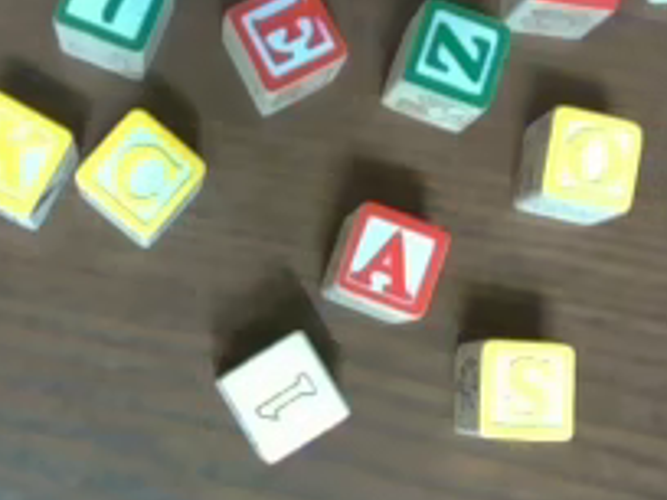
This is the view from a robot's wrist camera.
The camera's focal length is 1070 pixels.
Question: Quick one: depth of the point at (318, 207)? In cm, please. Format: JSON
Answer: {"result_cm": 36.0}

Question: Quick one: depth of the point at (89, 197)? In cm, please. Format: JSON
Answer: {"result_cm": 33.0}

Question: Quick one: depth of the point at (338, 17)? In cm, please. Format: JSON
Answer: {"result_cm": 36.9}

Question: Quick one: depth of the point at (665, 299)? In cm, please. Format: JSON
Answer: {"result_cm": 37.7}

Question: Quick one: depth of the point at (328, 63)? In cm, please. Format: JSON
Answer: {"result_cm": 33.5}

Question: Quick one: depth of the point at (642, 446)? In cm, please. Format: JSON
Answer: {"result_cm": 36.9}

